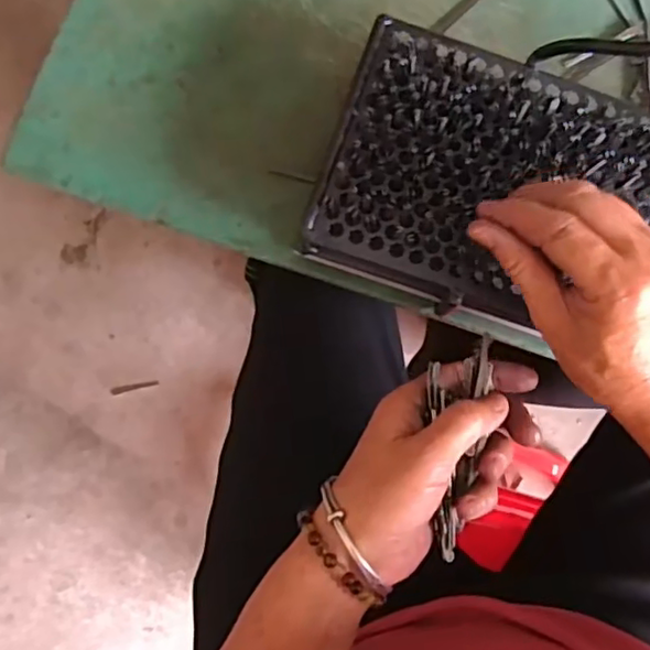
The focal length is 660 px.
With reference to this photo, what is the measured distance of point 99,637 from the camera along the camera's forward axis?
3.350 feet

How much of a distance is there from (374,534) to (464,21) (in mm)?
349

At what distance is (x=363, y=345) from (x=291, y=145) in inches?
6.52

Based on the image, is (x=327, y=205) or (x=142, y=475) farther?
(x=142, y=475)

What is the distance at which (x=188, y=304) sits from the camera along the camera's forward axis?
3.349 feet

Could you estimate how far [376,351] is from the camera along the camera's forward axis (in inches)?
20.49

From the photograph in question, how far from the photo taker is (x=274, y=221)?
437 millimetres

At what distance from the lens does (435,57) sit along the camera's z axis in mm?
370

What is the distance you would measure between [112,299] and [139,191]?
657 millimetres

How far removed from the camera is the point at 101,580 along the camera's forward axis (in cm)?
102.6

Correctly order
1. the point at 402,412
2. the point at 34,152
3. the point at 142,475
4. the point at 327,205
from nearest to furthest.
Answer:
1. the point at 402,412
2. the point at 327,205
3. the point at 34,152
4. the point at 142,475

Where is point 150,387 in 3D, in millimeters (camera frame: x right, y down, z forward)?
(-253, 90, 1040)

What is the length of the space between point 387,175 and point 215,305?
676 mm

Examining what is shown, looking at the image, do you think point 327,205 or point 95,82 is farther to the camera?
point 95,82

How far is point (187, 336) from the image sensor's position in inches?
40.29

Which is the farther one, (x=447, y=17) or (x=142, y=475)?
(x=142, y=475)

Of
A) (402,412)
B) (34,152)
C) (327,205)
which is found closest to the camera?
(402,412)

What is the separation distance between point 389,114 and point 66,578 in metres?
0.931

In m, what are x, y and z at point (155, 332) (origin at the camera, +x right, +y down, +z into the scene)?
(-0.245, 0.008, 1.035)

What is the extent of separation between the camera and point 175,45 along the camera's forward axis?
453 mm

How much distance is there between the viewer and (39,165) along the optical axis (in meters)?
0.439

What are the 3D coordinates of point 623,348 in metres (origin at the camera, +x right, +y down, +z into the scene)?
(0.131, 0.010, 0.274)

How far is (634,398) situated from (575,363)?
0.103ft
